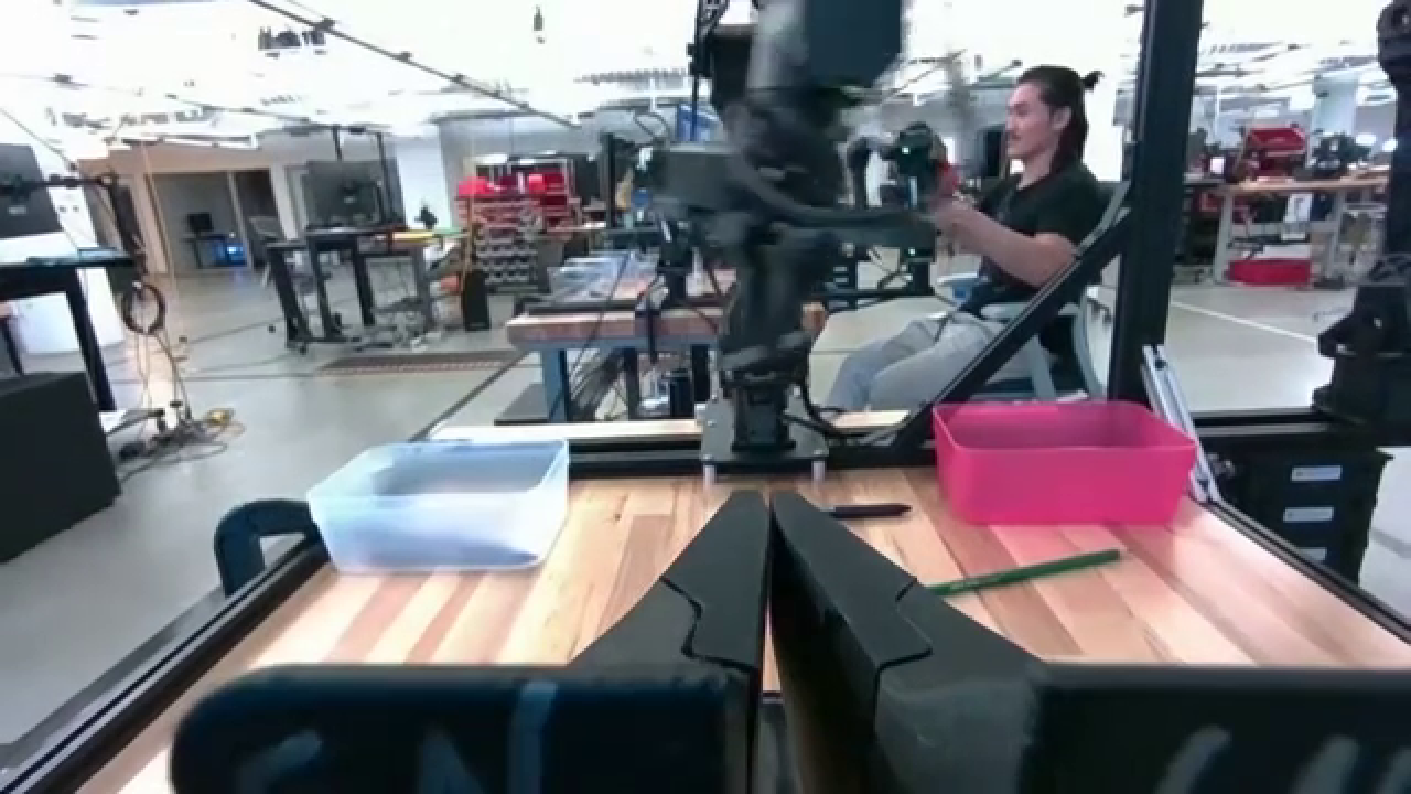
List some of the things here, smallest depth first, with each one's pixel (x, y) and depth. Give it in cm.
1. wooden workbench: [1193, 589]; 48.1 cm
2. clear plastic bin: [437, 506]; 54.7 cm
3. pink plastic bin: [1050, 462]; 56.5 cm
4. black storage box: [1319, 501]; 69.8 cm
5. wooden workbench: [554, 338]; 174.6 cm
6. clear plastic bin: [594, 276]; 217.3 cm
7. black storage box: [56, 462]; 277.9 cm
8. computer monitor: [342, 195]; 449.3 cm

